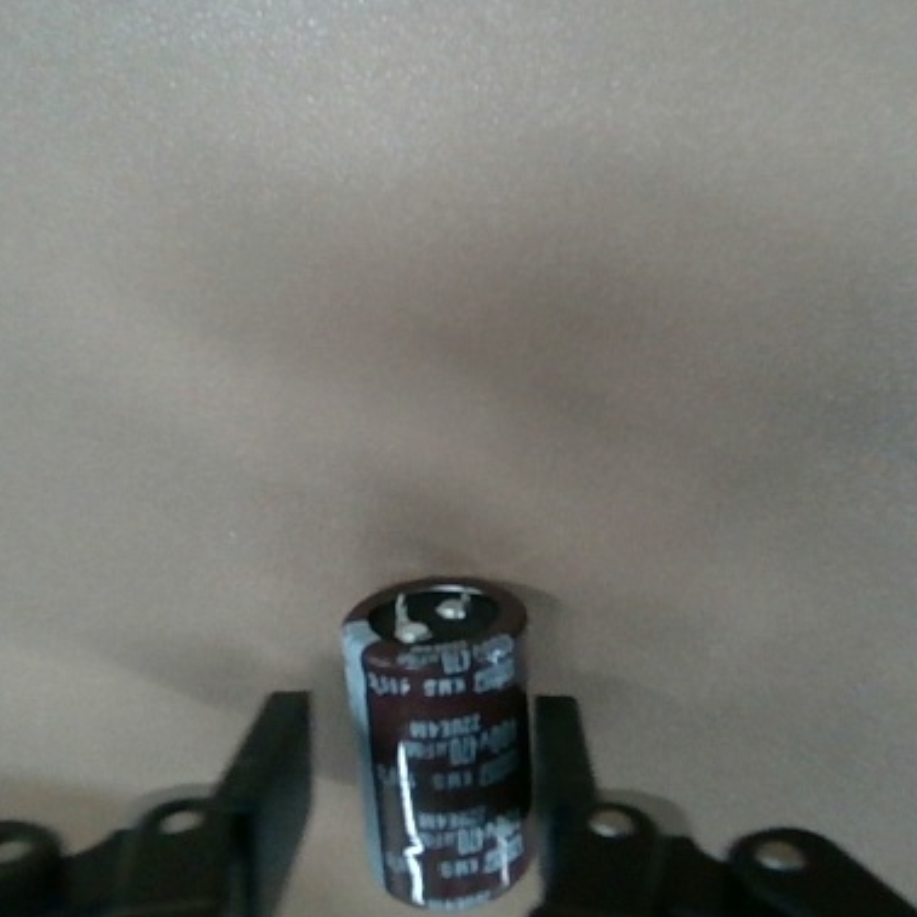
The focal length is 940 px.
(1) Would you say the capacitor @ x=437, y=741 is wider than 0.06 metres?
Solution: No.
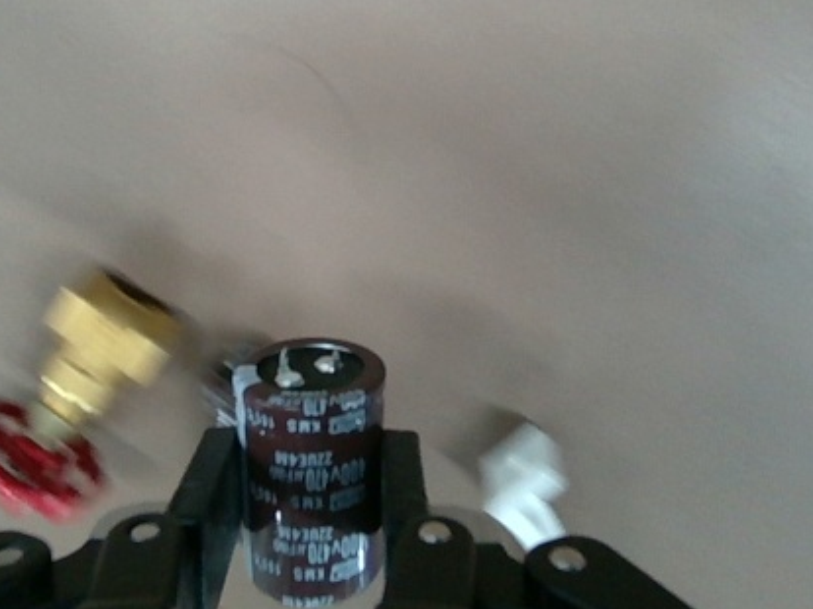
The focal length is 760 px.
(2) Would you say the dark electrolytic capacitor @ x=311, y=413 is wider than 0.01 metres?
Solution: Yes.
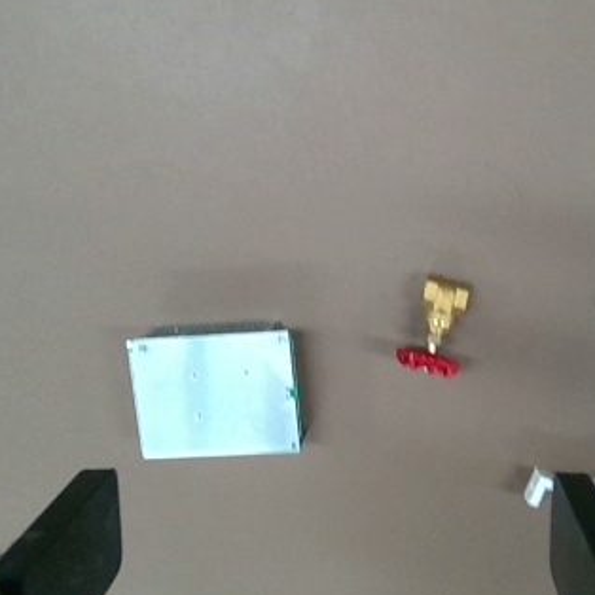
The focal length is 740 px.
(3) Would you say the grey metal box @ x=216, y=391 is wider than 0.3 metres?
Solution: No.
